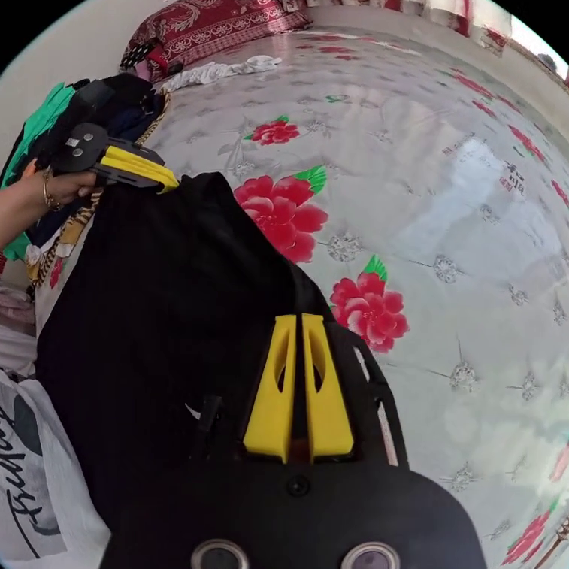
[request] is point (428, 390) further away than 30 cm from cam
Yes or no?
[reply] No.
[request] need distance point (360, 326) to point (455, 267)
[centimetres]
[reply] As the crow flies, point (360, 326) to point (455, 267) is 14.8 cm.
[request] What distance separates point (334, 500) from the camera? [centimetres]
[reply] Point (334, 500) appears at a camera distance of 3.1 cm.
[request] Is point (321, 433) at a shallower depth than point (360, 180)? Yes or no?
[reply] Yes.
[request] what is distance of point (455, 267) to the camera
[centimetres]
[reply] The image puts point (455, 267) at a depth of 20.9 cm.
